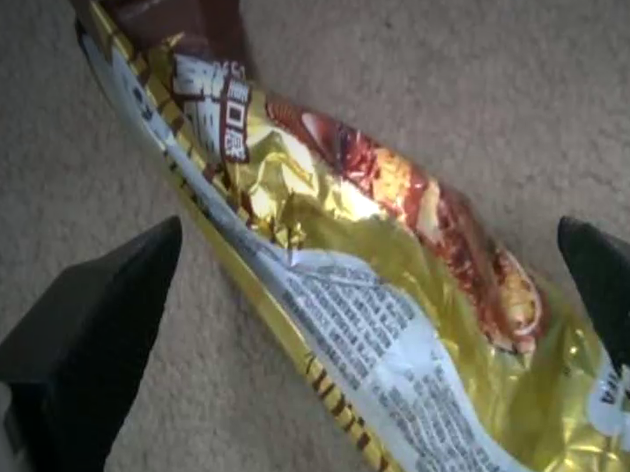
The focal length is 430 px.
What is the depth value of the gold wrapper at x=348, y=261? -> 11.3 cm
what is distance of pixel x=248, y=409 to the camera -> 13.9 cm
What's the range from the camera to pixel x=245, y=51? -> 13.4 cm
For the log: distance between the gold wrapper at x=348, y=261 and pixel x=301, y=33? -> 5.8 cm
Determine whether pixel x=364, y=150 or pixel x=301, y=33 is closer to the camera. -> pixel x=364, y=150
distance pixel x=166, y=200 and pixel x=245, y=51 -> 4.3 cm
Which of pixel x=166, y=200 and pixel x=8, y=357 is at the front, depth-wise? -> pixel x=8, y=357
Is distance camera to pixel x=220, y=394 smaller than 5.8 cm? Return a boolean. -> false
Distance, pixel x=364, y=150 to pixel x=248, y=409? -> 7.3 cm
